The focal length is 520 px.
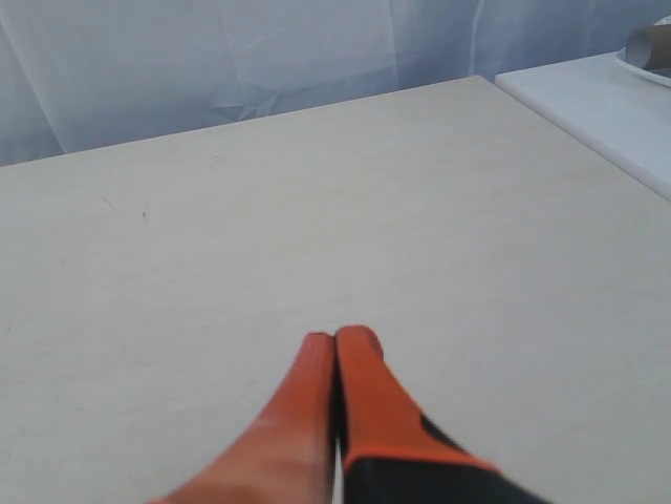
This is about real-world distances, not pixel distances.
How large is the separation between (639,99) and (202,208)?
19.30 inches

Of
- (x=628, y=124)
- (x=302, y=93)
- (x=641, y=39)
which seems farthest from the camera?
(x=302, y=93)

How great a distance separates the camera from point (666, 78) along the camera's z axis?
0.567 meters

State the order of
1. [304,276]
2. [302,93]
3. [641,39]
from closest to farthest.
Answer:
1. [304,276]
2. [641,39]
3. [302,93]

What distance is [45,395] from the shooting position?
1.104 feet

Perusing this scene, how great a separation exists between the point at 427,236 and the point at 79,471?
0.291 meters

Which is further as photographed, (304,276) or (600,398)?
(304,276)

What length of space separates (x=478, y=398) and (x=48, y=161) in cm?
56.5

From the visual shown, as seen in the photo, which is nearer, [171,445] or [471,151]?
[171,445]

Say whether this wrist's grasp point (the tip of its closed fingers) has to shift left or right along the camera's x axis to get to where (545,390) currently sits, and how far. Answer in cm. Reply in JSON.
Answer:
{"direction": "right", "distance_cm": 12.1}

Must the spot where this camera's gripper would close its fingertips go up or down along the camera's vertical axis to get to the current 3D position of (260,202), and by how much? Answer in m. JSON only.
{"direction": "up", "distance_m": 0.061}

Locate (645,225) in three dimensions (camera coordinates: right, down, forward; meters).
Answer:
(0.247, -0.004, 0.414)

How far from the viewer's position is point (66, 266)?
0.449m

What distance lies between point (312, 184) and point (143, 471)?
0.304 meters

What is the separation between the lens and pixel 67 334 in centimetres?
38.0

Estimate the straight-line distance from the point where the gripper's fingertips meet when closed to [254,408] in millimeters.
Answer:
211

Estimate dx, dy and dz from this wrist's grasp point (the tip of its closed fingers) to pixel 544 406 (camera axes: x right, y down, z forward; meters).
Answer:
(0.118, 0.066, 0.174)

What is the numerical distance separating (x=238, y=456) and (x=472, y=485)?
0.031 metres

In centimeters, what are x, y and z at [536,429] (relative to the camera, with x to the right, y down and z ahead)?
(11.0, 10.8, 28.3)

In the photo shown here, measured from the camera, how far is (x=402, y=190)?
49.3cm

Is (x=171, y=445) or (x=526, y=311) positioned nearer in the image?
(x=171, y=445)

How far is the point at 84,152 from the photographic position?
634mm

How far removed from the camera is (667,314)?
1.111 ft

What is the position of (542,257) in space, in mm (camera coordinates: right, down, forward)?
(159, 21, 395)

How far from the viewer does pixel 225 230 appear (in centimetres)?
46.7

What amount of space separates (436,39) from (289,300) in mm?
491

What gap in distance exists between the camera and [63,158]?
63.0 cm
